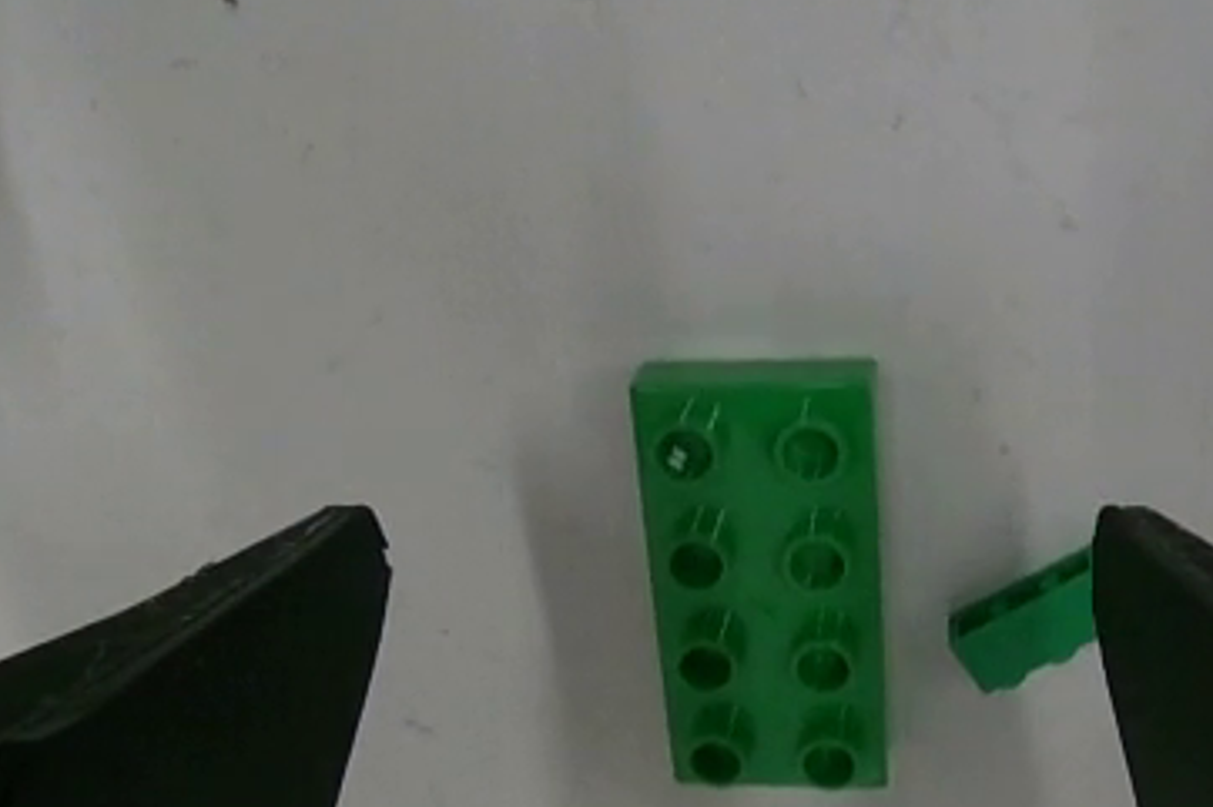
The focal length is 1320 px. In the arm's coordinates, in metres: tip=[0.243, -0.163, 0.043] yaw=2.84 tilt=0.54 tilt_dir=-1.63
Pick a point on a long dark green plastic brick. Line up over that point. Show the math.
Long dark green plastic brick: at (752, 450)
Going straight down, the gripper lands at: (758, 460)
Offset right in the image ≈ -0.001 m
Offset up in the image ≈ 0.001 m
Image right, in the arm's axes = (cos(yaw), sin(yaw)) = (cos(2.84), sin(2.84)) = (-0.955, 0.297)
Image up, in the arm's axes = (-sin(yaw), cos(yaw)) = (-0.297, -0.955)
Move = offset right * image right + offset up * image up = -0.001 * (-0.955, 0.297) + 0.001 * (-0.297, -0.955) = (0.001, -0.001) m
New position = tip + move = (0.243, -0.163) + (0.001, -0.001) = (0.244, -0.164) m
Distance to move = sqrt(0.001^2 + (-0.001)^2) = 0.001 m
Already lined up (within 0.02 m)? 0.001 < 0.02, so yes
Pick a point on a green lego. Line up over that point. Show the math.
Green lego: at (1020, 627)
Going straight down, the gripper lands at: (758, 460)
Offset right in the image ≈ 0.035 m
Offset up in the image ≈ -0.025 m
Image right, in the arm's axes = (cos(yaw), sin(yaw)) = (cos(2.84), sin(2.84)) = (-0.955, 0.297)
Image up, in the arm's axes = (-sin(yaw), cos(yaw)) = (-0.297, -0.955)
Move = offset right * image right + offset up * image up = 0.035 * (-0.955, 0.297) + (-0.025) * (-0.297, -0.955) = (-0.026, 0.034) m
New position = tip + move = (0.243, -0.163) + (-0.026, 0.034) = (0.217, -0.129) m
Distance to move = sqrt((-0.026)^2 + 0.034^2) = 0.043 m
Already lined up (within 0.02 m)? 0.043 >= 0.02, so no
